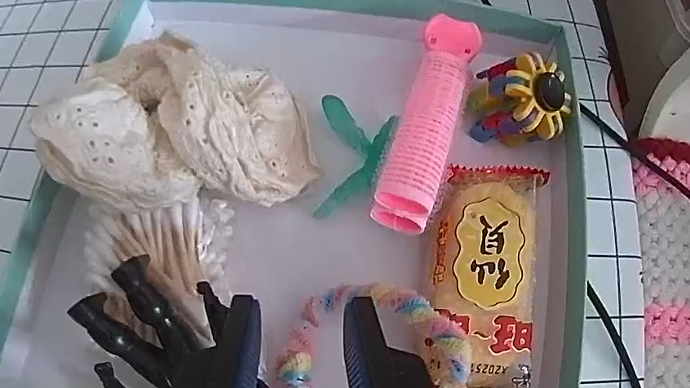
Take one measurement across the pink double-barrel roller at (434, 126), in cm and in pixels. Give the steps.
Physical size: about 2.1 cm
Edges: (401, 117), (454, 132)
Size in pixels = sqrt((454 - 401)^2 + (132 - 117)^2) = 55 px
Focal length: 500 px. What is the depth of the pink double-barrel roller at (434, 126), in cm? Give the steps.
Distance from the camera = focal length * physical size / size in pixels = 500 * 2.1 / 55 = 19.1 cm
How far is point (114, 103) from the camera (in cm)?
16.5
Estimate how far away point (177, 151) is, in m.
0.174
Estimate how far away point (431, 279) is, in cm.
18.3
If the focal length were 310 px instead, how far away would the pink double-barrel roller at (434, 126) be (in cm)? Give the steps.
Distance from the camera = focal length * physical size / size in pixels = 310 * 2.1 / 55 = 11.8 cm
